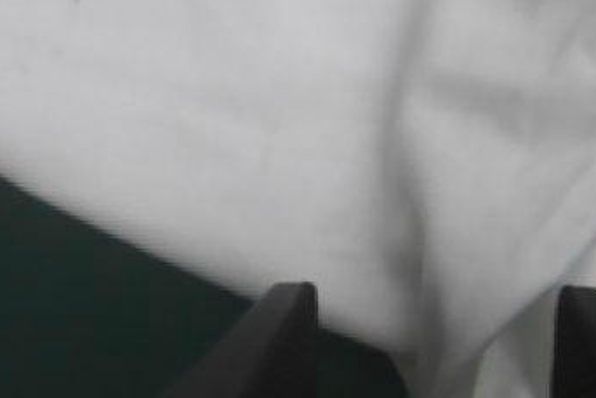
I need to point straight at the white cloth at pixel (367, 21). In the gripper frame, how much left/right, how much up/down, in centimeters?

1.1 centimetres to the left / 3.7 centimetres up

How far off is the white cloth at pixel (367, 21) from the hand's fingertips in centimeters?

5.6 centimetres

